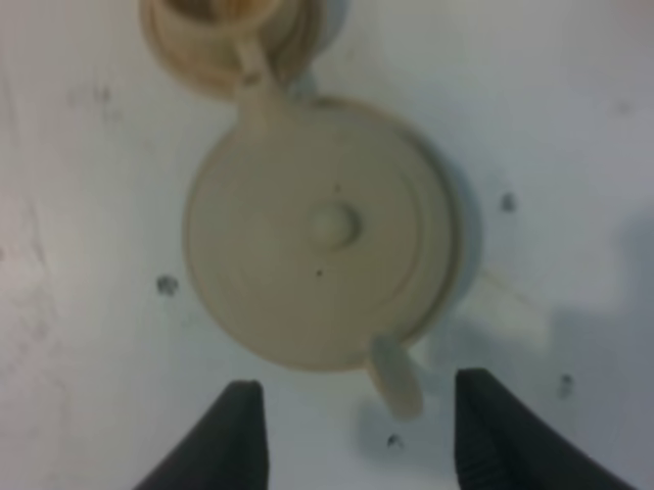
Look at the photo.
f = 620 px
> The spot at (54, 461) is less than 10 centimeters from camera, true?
no
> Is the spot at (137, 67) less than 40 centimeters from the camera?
yes
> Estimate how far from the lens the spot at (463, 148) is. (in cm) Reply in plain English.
I'd say 25.0 centimeters.
